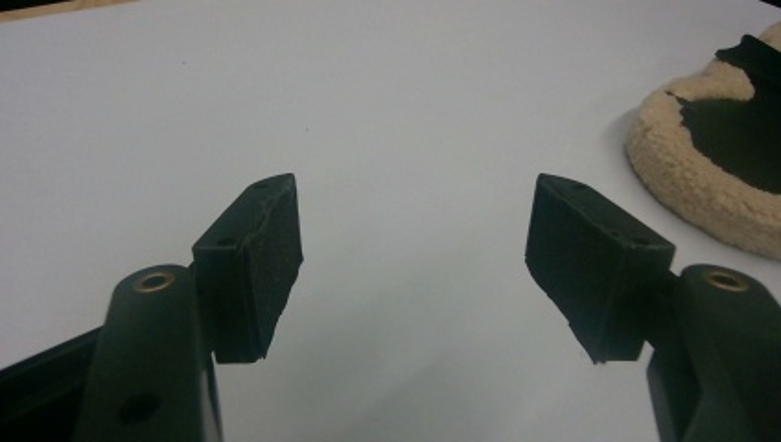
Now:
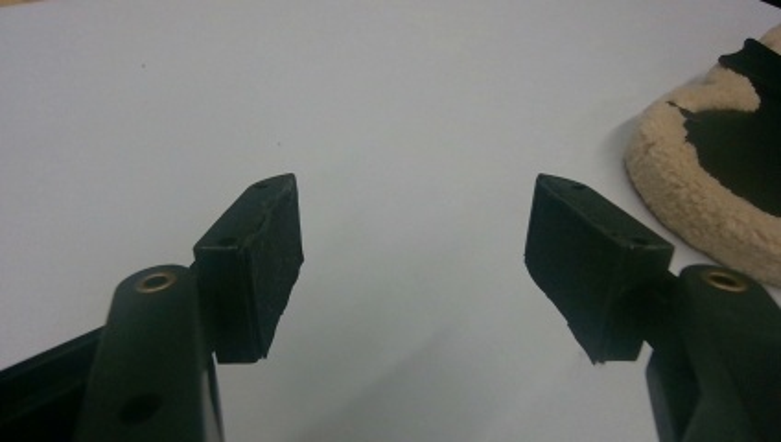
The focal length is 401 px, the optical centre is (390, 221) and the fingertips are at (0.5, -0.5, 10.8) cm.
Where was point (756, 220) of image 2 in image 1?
[744, 193]
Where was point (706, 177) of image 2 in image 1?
[698, 156]
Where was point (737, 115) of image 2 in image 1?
[732, 103]
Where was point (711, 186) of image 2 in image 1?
[703, 165]
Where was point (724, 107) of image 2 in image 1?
[720, 96]
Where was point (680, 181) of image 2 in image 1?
[674, 160]
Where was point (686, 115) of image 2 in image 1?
[682, 103]
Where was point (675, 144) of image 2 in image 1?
[670, 128]
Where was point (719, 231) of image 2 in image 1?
[710, 204]
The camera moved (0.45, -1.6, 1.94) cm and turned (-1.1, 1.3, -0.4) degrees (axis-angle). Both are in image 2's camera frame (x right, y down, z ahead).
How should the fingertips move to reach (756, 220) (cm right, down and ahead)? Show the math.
Match in image 1: (744, 193)
Lens distortion: small
Corrected for the turn = (744, 193) rotated by (1.1, -1.3, 0.4) degrees = (729, 188)
Disparity in y = 188 - 220 = -32 px
Pixels from centre = 188 - 221 = -33 px
Depth = (focal length * move down - pixels from centre * move ahead) / disparity = (401 * (-1.6) - (-33) * 1.94) / (-32) = (-641.6 - (-64.02)) / (-32) = -577.58 / (-32) = 18.0 cm
Right of the camera ≈ 16.6 cm
Down from the camera ≈ -0.1 cm
Offset = (right, down, depth) - fingertips = (16.6, -0.1, 18.0) - (0.5, -0.5, 10.8) = (16.1, 0.4, 7.2) cm
Between the fingers? no
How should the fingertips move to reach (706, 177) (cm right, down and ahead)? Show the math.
Match in image 1: (698, 156)
Lens distortion: small
Corrected for the turn = (698, 156) rotated by (1.1, -1.3, 0.4) degrees = (685, 151)
Disparity in y = 151 - 177 = -26 px
Pixels from centre = 151 - 221 = -70 px
Depth = (focal length * move down - pixels from centre * move ahead) / disparity = (401 * (-1.6) - (-70) * 1.94) / (-26) = (-641.6 - (-135.8)) / (-26) = -505.8 / (-26) = 19.5 cm
Right of the camera = (x - centre x) * depth / focal length = (706 - 390) * 19.5 / 401 = 15.4 cm
Down from the camera = (y - centre y) * depth / focal length = (177 - 221) * 19.5 / 401 = -2.1 cm
Offset = (right, down, depth) - fingertips = (15.4, -2.1, 19.5) - (0.5, -0.5, 10.8) = (14.9, -1.6, 8.7) cm
Between the fingers? no
